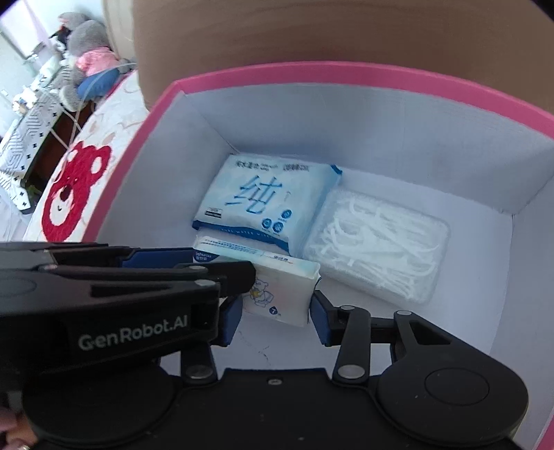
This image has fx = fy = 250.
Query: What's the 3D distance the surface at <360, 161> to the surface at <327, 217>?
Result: 56 mm
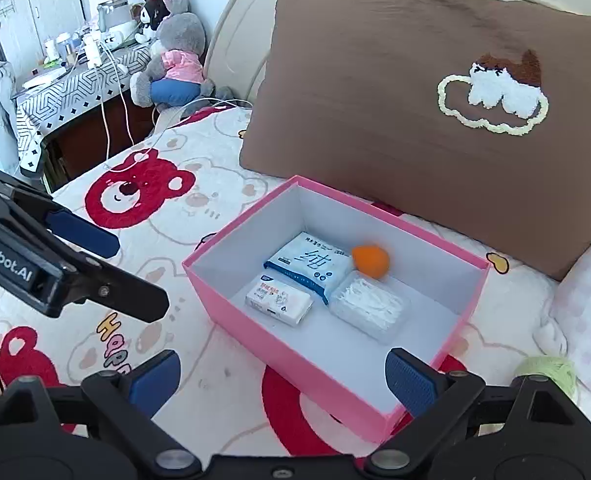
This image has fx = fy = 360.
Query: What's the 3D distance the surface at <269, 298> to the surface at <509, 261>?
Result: 349 mm
